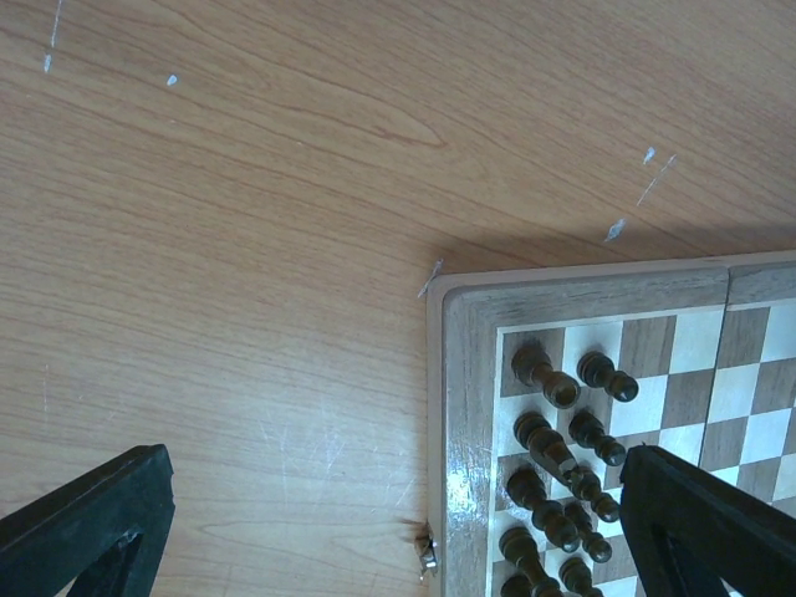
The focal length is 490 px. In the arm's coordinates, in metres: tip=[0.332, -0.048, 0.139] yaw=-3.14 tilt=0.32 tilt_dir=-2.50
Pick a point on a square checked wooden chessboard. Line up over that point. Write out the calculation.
Square checked wooden chessboard: pixel (703, 330)
Spot straight below the gripper: (322, 312)
Error right in the picture ≈ 0.181 m
Error up in the picture ≈ -0.014 m
Picture right, in the arm's axes = (cos(yaw), sin(yaw)) = (cos(-3.14), sin(-3.14)) = (-1.000, -0.002)
Picture up, in the arm's axes = (-sin(yaw), cos(yaw)) = (0.002, -1.000)
Move = error right × picture right + error up × picture up = 0.181 × (-1.000, -0.002) + (-0.014) × (0.002, -1.000) = (-0.181, 0.014) m
Target = tip + move = (0.332, -0.048) + (-0.181, 0.014) = (0.151, -0.034) m
Distance to move = √((-0.181)² + 0.014²) = 0.182 m
Lined up already (within 0.02 m)? 0.182 ≥ 0.02, so no
